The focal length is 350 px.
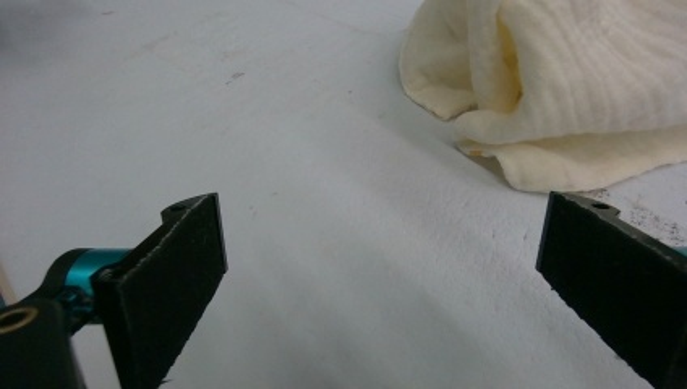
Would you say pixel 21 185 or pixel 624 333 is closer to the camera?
pixel 624 333

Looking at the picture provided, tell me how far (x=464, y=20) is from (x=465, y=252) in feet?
0.412

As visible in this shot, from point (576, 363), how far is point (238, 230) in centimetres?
14.3

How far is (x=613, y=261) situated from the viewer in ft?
0.237

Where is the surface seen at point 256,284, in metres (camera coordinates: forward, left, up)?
(0.147, 0.036, -0.038)

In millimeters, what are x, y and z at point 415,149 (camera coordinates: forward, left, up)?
(191, -39, 24)

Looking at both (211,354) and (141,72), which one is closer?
(211,354)

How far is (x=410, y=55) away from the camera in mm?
213

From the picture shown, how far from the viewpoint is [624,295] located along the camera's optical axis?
0.229ft

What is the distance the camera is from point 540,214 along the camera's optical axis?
16.0cm

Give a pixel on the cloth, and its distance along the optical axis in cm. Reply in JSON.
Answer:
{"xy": [558, 89], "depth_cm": 13.4}

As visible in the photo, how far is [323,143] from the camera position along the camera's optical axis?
0.649ft

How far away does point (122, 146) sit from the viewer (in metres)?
0.207

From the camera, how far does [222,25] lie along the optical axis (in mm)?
298

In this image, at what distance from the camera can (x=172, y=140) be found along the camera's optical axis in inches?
8.18

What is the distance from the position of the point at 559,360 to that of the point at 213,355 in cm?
12.4

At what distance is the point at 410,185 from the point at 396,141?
0.032 metres

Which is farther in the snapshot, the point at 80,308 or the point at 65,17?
the point at 65,17
